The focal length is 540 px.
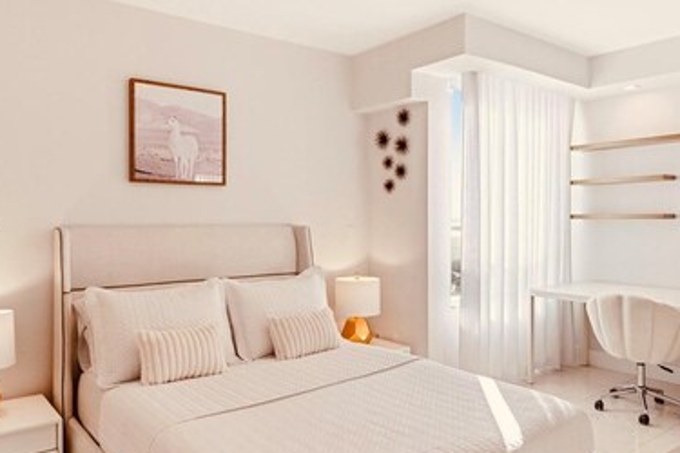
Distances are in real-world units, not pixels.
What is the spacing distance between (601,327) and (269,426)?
2.48 meters

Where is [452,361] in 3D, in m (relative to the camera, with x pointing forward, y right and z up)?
(4.17, 0.86, -1.04)

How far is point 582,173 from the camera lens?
15.8 ft

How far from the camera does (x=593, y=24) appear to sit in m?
3.59

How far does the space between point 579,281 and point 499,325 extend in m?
1.11

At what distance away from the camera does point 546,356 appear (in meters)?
4.49

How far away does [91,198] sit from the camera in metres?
3.12

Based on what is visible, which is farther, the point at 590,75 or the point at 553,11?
the point at 590,75

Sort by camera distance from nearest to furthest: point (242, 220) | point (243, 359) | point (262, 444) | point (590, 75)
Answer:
point (262, 444) < point (243, 359) < point (242, 220) < point (590, 75)

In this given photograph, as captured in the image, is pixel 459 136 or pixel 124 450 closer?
pixel 124 450

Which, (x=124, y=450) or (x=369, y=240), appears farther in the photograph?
(x=369, y=240)

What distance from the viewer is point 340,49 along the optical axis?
412 cm

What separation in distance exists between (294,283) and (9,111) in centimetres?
180

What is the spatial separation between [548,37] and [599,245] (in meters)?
1.91

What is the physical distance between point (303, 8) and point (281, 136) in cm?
93

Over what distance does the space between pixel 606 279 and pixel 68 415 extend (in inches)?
164

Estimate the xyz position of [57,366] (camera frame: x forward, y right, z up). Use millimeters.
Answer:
(2856, -1497, -743)

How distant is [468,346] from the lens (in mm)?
3965

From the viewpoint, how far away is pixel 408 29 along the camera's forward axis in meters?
3.69

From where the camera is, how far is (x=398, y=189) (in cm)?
415

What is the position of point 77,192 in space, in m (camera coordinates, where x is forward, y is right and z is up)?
(3.07, -1.50, 0.19)

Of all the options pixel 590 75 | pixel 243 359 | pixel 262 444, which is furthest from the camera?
pixel 590 75

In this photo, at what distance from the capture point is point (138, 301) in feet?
8.82
